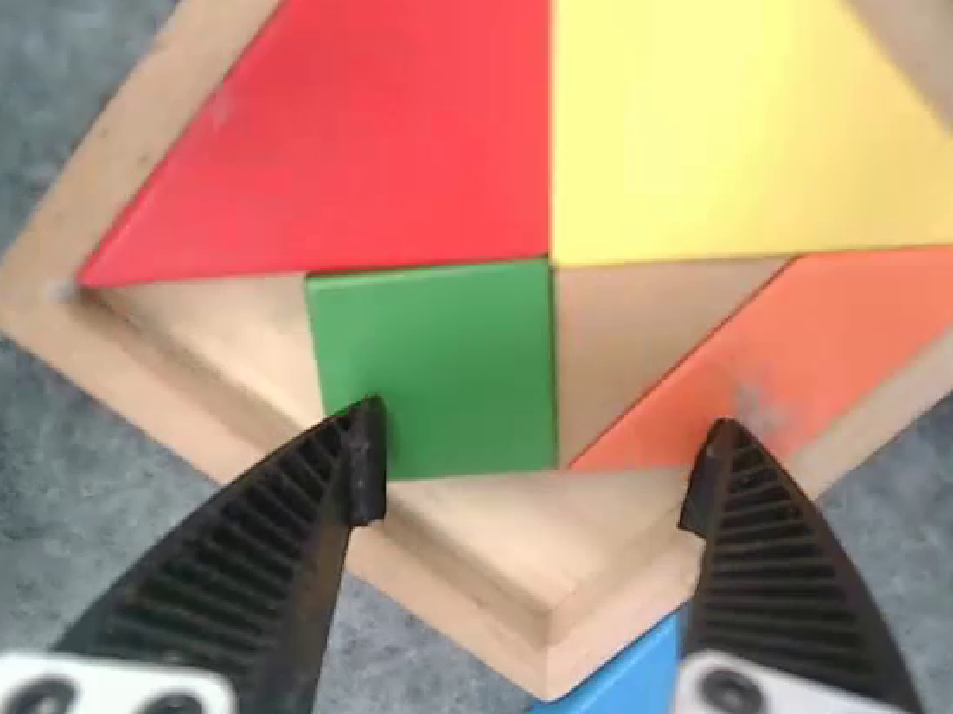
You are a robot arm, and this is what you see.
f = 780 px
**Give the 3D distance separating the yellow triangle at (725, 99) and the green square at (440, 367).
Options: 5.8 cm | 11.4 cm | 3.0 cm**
5.8 cm

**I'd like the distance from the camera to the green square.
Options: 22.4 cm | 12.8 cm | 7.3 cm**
12.8 cm

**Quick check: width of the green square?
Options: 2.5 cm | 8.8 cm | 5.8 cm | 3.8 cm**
3.8 cm

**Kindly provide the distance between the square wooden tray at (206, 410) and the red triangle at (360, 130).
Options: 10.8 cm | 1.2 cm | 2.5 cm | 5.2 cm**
5.2 cm

